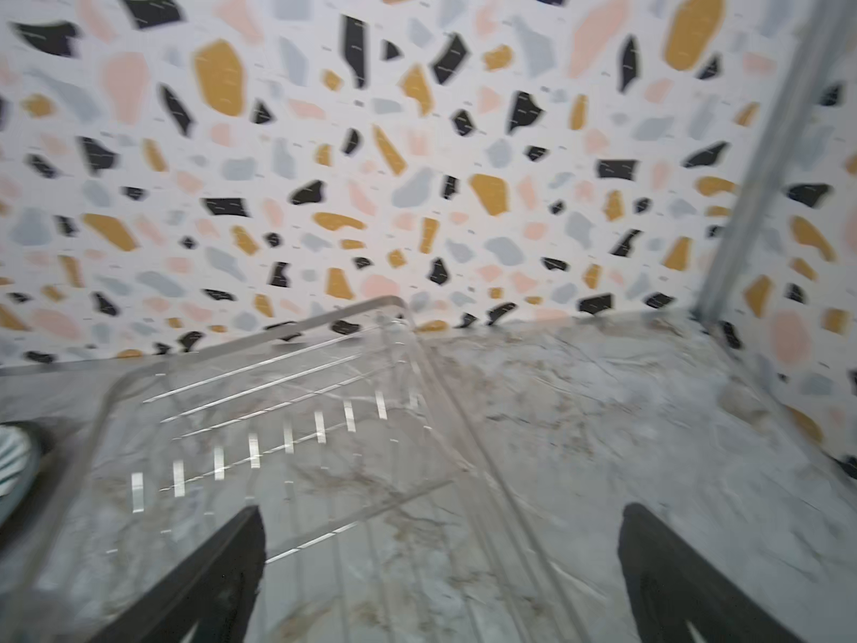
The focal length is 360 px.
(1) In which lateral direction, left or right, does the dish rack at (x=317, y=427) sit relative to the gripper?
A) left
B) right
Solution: A) left
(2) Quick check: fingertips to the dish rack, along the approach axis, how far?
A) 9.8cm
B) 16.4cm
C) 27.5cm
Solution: C) 27.5cm
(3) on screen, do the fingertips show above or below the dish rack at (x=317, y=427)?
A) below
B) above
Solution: A) below
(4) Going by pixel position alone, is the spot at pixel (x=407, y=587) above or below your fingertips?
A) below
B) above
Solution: A) below
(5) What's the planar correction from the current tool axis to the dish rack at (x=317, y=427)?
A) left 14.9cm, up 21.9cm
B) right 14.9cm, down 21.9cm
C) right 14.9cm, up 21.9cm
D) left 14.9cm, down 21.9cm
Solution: D) left 14.9cm, down 21.9cm
